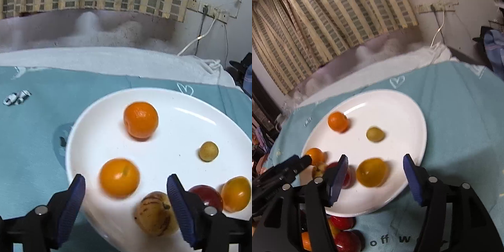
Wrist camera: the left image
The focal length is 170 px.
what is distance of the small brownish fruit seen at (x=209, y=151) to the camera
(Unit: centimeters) 19.9 centimeters.
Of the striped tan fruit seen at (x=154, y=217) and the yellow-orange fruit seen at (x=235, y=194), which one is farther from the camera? The yellow-orange fruit.
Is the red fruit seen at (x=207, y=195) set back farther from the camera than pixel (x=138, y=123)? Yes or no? No.
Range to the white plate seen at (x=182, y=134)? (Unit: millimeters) 241 millimeters.
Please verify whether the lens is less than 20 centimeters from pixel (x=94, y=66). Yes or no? No.
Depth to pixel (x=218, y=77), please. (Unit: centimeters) 42.0 centimeters.
